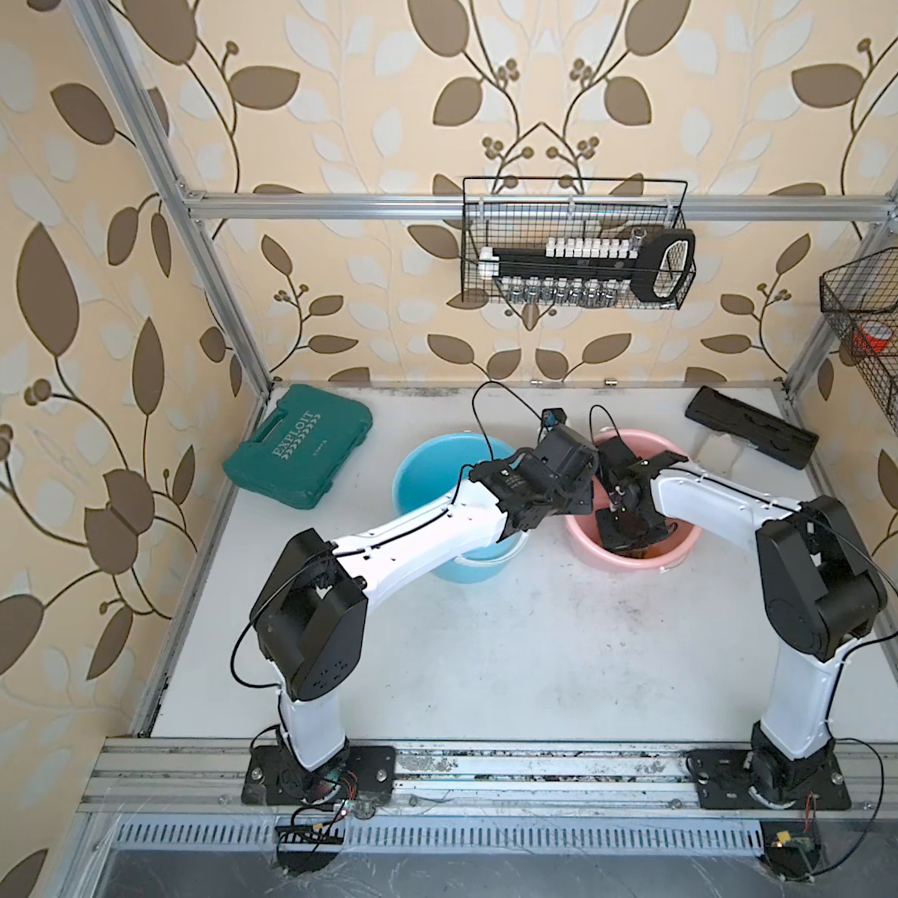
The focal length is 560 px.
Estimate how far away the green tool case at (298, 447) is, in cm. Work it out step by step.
Actual size ≈ 24.7 cm
Endpoints: (259, 495), (336, 399)
Apparent size = √((336 − 259)² + (495 − 399)²) = 123 px
Distance = focal length × actual size ÷ apparent size = 560 × 24.7 ÷ 123 = 112.5 cm
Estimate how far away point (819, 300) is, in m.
0.894
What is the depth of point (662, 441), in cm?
86.2
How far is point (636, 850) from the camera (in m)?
0.705
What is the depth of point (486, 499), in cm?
58.1
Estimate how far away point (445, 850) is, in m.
0.707
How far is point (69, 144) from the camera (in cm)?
72.1
